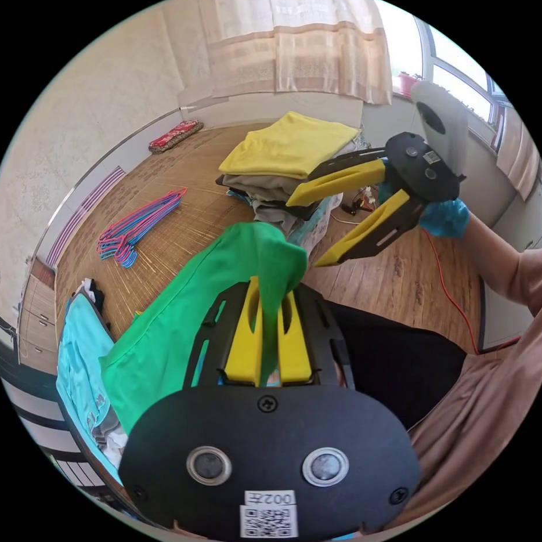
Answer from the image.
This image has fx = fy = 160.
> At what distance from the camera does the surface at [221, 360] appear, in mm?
64mm
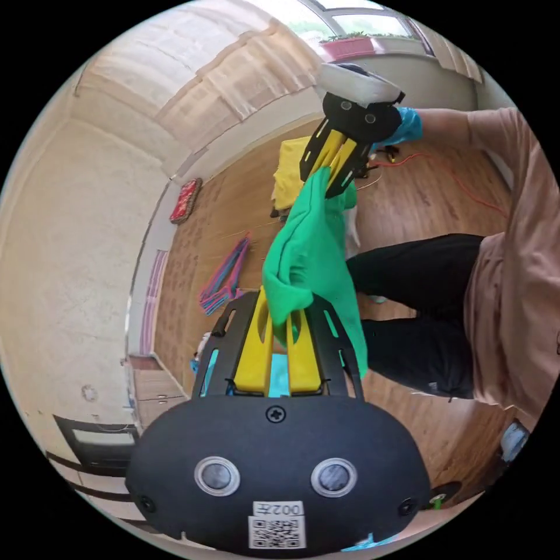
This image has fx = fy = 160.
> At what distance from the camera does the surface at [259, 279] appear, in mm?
746mm
